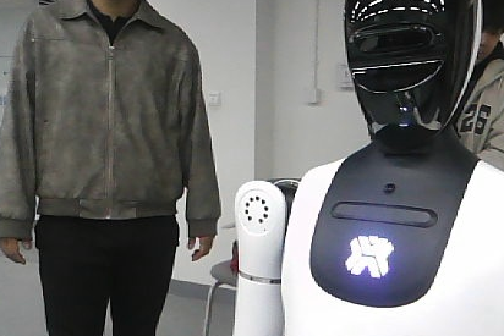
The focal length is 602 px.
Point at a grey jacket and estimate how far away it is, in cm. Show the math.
Pixel: (107, 137)
Opposite edges: (4, 115), (205, 113)
Size in pixels = sqrt((205 - 4)^2 + (115 - 113)^2) = 201 px
Real size ≈ 57.6 cm
Depth = focal length * real size / size in pixels = 602 * 57.6 / 201 = 172.5 cm
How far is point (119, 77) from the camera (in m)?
1.681
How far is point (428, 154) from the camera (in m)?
0.746
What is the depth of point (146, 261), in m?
1.910
